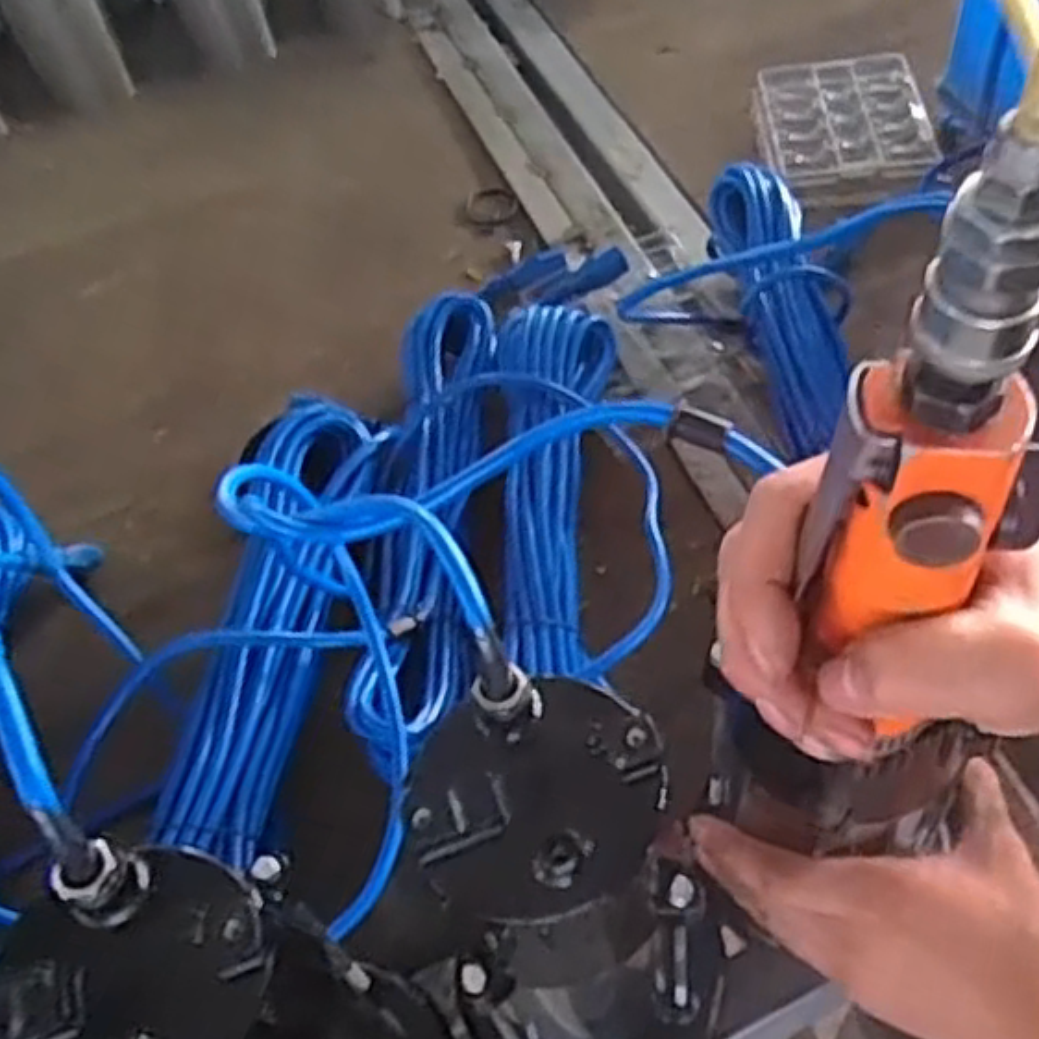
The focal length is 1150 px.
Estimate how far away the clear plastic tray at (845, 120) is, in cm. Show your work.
Edges: (753, 129), (934, 129)
Actual span ≈ 15.1 cm
Apparent span = 934 − 753 = 181 px
Depth = focal length × actual span / apparent span = 1150 × 15.1 / 181 = 95.9 cm
